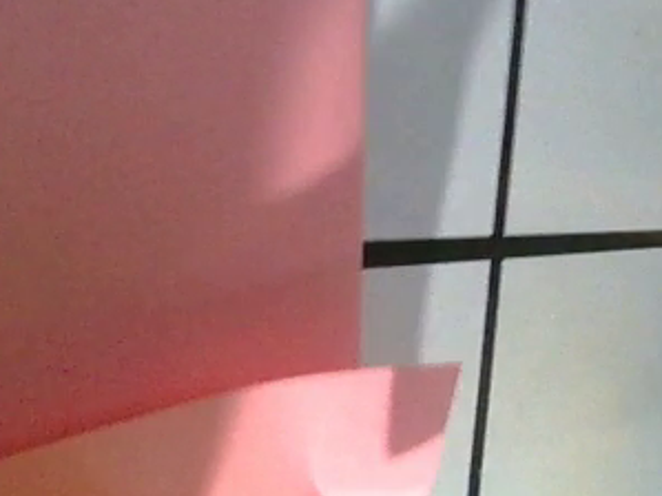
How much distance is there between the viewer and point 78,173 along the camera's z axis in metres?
0.088

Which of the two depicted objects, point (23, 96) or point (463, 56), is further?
point (463, 56)

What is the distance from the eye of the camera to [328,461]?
0.106 m

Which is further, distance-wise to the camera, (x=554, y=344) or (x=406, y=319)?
(x=554, y=344)

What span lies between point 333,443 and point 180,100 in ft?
0.145

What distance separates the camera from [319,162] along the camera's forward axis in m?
0.114

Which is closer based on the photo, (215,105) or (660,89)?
(215,105)

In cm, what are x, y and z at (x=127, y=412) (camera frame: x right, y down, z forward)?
(-2.3, 1.8, 9.5)

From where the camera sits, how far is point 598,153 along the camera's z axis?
17.2 cm

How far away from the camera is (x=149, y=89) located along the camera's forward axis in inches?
3.67

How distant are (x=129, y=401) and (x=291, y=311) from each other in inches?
1.04

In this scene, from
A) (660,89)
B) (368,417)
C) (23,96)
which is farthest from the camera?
(660,89)

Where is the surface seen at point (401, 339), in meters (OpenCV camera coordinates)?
(0.010, 0.014, 0.132)

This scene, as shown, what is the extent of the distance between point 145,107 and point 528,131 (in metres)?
0.079

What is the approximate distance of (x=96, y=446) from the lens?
8.6 cm

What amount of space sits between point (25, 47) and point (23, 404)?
3.5cm

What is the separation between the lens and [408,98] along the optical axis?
127mm

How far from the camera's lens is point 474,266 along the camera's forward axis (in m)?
0.145

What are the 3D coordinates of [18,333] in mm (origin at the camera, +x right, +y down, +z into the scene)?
(-31, 8, 84)

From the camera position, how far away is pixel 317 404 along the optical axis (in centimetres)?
10.2

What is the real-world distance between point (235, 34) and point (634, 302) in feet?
0.408

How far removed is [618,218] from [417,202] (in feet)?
0.224

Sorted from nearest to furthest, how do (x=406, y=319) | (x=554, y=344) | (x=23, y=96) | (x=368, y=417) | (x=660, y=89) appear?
(x=23, y=96) < (x=368, y=417) < (x=406, y=319) < (x=554, y=344) < (x=660, y=89)
